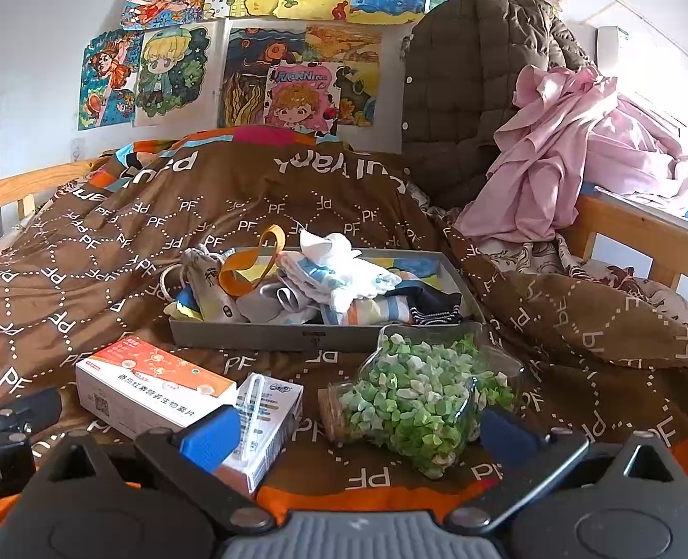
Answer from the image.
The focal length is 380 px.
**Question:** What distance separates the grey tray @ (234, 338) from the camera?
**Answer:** 0.392 m, roughly.

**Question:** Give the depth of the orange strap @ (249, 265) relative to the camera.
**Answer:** Depth: 0.440 m.

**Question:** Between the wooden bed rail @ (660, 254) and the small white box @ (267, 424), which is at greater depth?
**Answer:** The wooden bed rail is the farther one.

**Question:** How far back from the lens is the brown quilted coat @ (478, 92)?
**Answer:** I'd estimate 0.791 m.

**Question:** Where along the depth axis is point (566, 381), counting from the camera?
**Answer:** That's 0.303 m.

